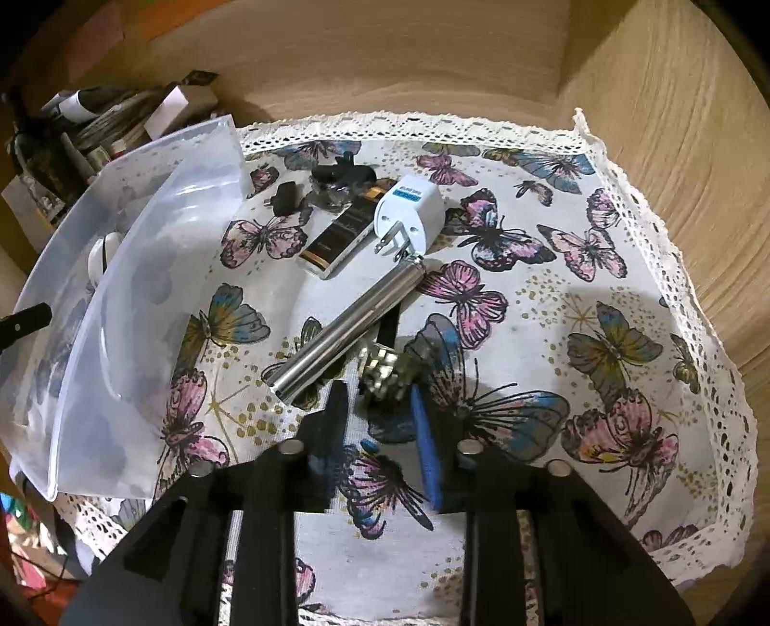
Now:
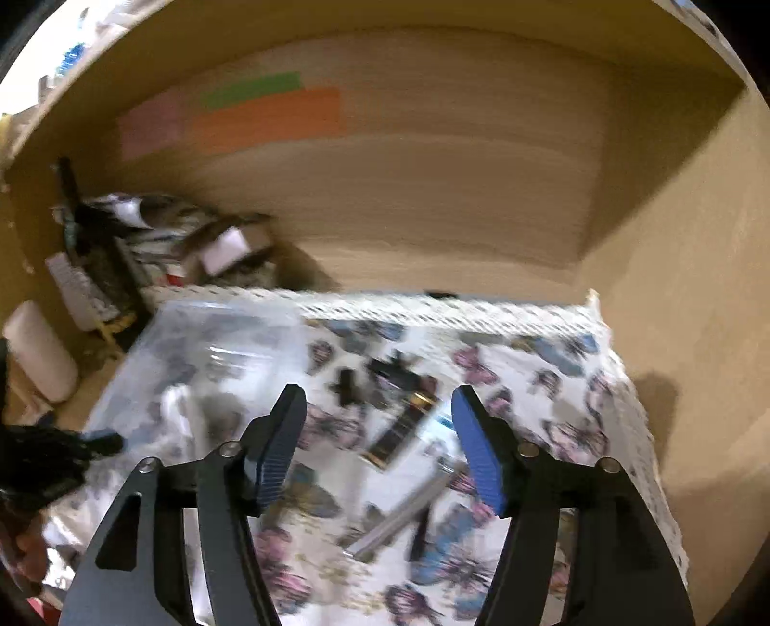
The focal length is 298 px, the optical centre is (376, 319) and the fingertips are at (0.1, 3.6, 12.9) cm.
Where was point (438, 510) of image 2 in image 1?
[404, 320]
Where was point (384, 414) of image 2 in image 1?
[331, 214]
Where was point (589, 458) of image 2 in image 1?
[605, 274]
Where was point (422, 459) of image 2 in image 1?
[378, 254]
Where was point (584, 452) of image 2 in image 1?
[596, 266]
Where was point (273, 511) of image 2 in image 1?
[190, 350]
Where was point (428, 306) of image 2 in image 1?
[386, 121]
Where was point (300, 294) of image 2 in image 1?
[243, 129]
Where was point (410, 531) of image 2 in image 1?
[365, 350]
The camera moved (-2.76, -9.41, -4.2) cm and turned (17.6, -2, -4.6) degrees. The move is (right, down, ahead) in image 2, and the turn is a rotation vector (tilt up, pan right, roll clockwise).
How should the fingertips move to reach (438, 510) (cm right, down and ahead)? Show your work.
Match in image 1: (404, 320)
Lens distortion: too large to triangulate
Estimated depth ~ 18.6 cm
Right of the camera ~ 4.6 cm
Down from the camera ~ 14.2 cm
From the fingertips = (right, down, depth) - fingertips = (4.6, 14.2, 18.6) - (0.1, 3.6, 12.9) = (4.5, 10.6, 5.7) cm
Between the fingers? no
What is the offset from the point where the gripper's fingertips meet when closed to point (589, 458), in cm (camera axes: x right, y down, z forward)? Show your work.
Match in image 1: (605, 274)
Lens distortion: too large to triangulate
Estimated depth ~ 19.6 cm
Right of the camera ~ 19.2 cm
Down from the camera ~ 12.5 cm
From the fingertips = (right, down, depth) - fingertips = (19.2, 12.5, 19.6) - (0.1, 3.6, 12.9) = (19.1, 8.9, 6.7) cm
Between the fingers? no
